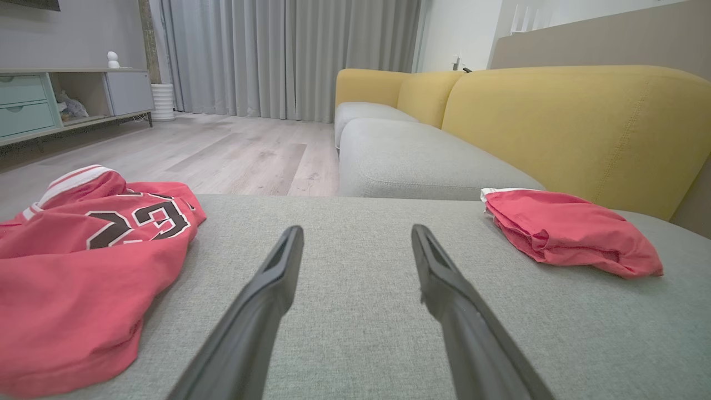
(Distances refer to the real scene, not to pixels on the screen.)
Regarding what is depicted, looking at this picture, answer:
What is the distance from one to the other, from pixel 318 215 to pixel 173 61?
394.8cm

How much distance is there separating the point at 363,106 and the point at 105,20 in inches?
92.41

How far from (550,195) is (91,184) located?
0.598 meters

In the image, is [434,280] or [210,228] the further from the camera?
[210,228]

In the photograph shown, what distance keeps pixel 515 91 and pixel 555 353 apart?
1.078 m

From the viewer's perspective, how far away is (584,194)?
0.706 metres

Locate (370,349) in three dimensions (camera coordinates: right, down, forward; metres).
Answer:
(0.011, 0.101, 0.200)

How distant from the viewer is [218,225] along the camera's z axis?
1.121 feet

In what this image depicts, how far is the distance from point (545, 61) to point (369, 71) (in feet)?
6.179

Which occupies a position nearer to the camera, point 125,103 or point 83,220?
point 83,220

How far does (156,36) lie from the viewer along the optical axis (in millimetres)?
2815

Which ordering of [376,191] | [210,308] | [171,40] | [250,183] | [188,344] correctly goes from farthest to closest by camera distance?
[171,40] → [250,183] → [376,191] → [210,308] → [188,344]

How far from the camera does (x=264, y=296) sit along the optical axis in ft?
0.235

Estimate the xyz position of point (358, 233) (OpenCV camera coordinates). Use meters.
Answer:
(0.004, 0.026, 0.342)

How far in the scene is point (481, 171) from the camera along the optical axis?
2.502ft

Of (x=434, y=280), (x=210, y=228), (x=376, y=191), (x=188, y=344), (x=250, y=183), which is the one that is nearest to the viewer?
(x=434, y=280)

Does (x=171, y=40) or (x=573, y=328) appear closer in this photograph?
(x=573, y=328)

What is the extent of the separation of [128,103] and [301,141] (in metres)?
1.412

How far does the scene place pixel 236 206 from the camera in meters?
0.403

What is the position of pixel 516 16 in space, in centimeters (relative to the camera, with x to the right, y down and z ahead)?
(96.3, -117.7, 157.3)

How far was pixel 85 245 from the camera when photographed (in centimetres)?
23.3

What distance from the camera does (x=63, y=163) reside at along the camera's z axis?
4.879ft

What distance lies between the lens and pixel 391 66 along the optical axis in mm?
3418
